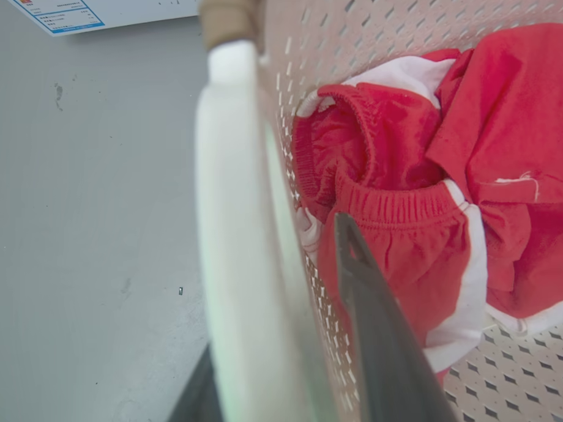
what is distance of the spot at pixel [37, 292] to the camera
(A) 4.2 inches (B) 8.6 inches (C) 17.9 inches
C
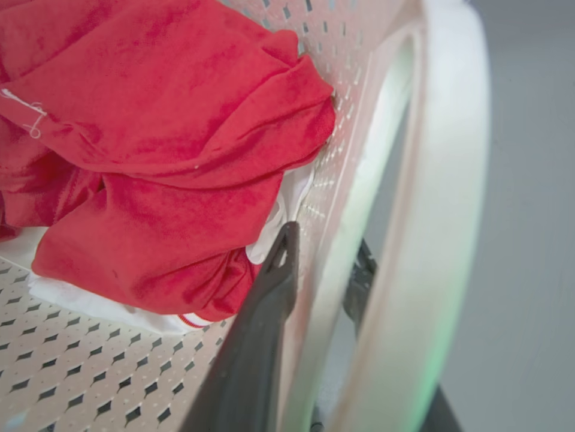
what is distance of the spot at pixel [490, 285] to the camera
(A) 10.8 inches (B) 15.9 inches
B
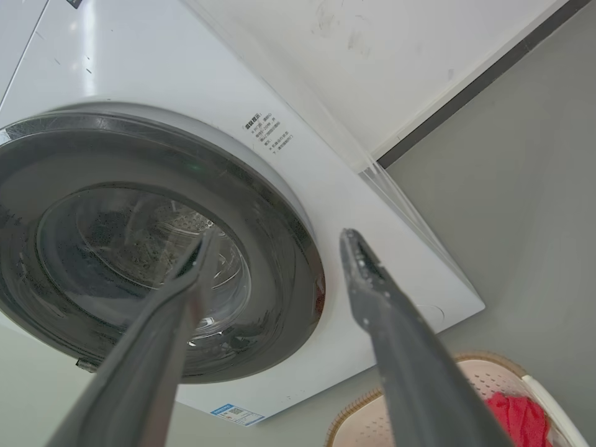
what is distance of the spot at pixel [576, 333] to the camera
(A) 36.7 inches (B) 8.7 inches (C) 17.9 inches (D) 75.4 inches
C
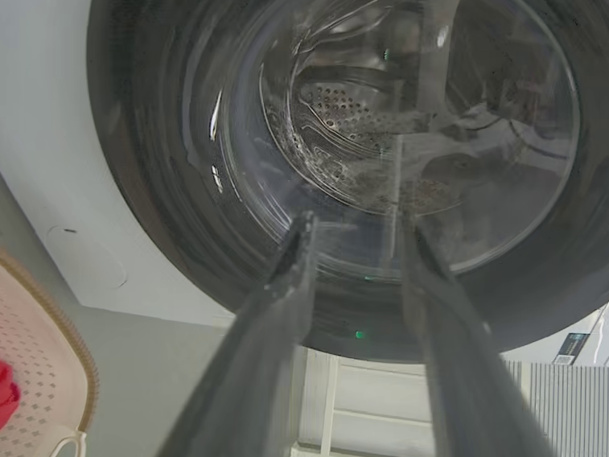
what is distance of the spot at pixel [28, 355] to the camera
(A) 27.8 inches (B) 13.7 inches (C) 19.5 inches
C
